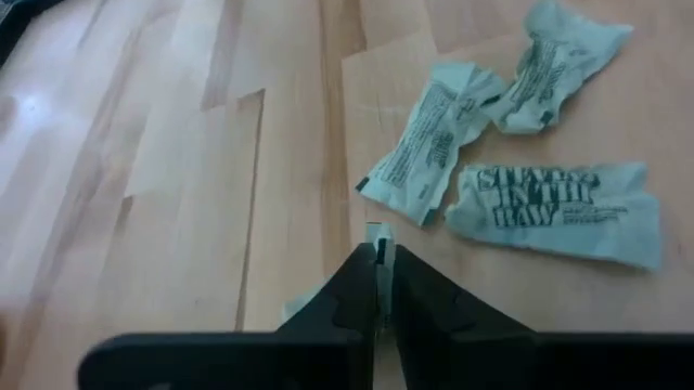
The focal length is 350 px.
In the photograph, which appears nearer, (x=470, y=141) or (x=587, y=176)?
(x=587, y=176)

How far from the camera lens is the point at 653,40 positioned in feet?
0.374

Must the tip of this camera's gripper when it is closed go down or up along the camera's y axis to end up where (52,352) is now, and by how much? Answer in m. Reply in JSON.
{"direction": "down", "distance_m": 0.050}

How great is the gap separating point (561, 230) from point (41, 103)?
0.385m

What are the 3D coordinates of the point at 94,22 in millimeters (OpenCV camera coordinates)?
(-244, -168, 332)

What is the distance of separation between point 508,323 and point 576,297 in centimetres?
4.3

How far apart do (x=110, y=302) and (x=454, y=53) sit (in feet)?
0.608

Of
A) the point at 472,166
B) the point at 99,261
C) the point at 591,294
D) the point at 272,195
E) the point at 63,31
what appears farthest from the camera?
the point at 63,31

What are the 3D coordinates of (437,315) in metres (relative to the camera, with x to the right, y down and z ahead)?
(0.016, 0.021, 0.063)

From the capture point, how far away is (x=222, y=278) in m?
0.138

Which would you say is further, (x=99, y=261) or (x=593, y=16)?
(x=99, y=261)

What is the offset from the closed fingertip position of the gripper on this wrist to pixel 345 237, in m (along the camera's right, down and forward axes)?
(-0.012, -0.005, 0.015)

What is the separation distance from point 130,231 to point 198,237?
0.156 ft

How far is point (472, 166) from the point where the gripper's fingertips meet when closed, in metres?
0.040

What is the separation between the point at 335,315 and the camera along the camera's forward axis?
0.063m

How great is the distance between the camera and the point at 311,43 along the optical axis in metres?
0.185

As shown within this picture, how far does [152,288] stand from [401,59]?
0.484 feet

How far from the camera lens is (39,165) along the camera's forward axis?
0.244 metres

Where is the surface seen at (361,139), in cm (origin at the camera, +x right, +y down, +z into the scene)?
(0.5, -2.4, 14.2)

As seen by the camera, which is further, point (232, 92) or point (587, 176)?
point (232, 92)

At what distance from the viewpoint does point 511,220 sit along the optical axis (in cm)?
10.0

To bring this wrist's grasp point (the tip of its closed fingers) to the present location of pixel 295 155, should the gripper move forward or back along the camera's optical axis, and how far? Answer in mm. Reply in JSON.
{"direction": "forward", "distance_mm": 43}

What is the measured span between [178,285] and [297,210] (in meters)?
0.060

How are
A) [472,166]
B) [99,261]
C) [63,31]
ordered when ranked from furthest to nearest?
[63,31], [99,261], [472,166]

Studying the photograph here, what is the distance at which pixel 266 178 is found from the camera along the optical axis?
0.153 metres

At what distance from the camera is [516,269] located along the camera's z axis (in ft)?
0.326

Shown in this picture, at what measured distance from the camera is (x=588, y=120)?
4.34 inches
